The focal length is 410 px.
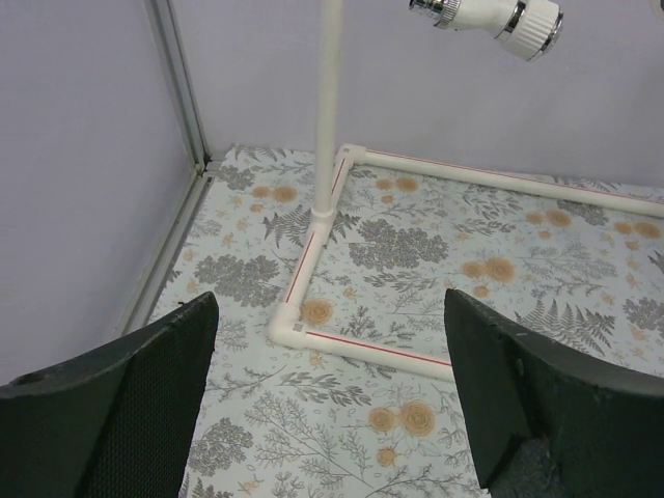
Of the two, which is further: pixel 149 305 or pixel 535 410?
pixel 149 305

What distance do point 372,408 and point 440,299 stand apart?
0.599 feet

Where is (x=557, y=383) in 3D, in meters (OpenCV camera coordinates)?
(0.041, 0.025, 0.075)

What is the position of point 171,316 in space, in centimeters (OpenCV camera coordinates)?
(-4.8, 1.9, 11.6)

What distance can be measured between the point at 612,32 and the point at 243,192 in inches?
23.72

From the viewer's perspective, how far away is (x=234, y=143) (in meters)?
0.769

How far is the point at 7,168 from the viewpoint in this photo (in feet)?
1.202

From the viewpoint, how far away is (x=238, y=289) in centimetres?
56.3

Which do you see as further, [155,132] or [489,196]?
[489,196]

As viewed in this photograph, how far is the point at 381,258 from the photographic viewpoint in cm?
60.7

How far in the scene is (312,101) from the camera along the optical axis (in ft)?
2.263

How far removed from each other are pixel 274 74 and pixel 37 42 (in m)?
0.340

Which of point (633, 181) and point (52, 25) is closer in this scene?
point (52, 25)

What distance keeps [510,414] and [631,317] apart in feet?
1.938

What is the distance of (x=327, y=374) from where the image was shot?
1.604 ft

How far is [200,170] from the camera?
0.769 metres

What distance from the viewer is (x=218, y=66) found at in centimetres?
65.5

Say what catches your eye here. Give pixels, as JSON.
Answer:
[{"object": "white faucet", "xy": [508, 21]}]
